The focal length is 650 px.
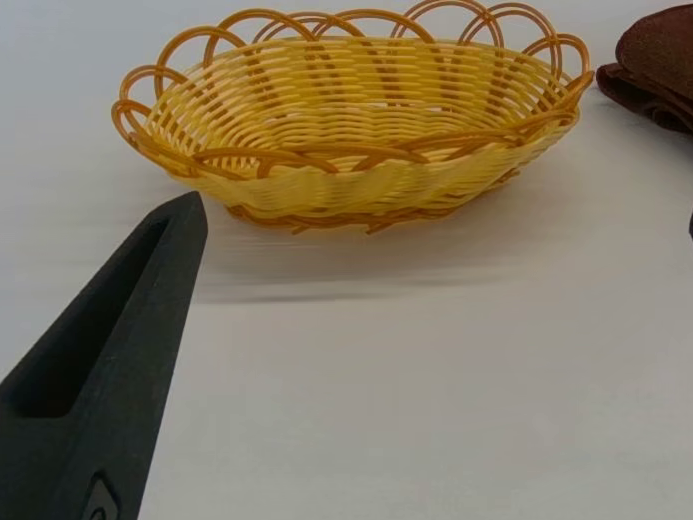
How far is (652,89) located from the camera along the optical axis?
28.7 cm

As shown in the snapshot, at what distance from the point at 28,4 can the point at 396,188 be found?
1.196 feet

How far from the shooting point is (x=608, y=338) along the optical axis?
0.694ft

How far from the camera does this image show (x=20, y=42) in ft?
1.365

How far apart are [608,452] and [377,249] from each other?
0.113m

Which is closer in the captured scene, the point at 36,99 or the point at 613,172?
the point at 613,172

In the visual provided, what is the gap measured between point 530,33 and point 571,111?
0.534 ft

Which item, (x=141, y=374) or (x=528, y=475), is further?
(x=528, y=475)

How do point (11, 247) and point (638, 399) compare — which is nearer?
point (638, 399)

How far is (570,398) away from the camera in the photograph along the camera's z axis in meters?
0.197

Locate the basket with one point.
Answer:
(349, 134)

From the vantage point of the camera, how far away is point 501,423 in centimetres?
19.3

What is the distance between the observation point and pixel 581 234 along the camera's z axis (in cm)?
24.9

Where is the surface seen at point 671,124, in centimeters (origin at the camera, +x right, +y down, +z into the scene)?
(15.5, -6.5, 29.2)

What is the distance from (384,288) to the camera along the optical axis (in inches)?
9.37

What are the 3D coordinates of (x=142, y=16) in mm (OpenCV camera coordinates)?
(-133, -160, 432)

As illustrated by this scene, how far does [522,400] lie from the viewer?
19.8cm

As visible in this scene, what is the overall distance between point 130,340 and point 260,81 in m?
0.223
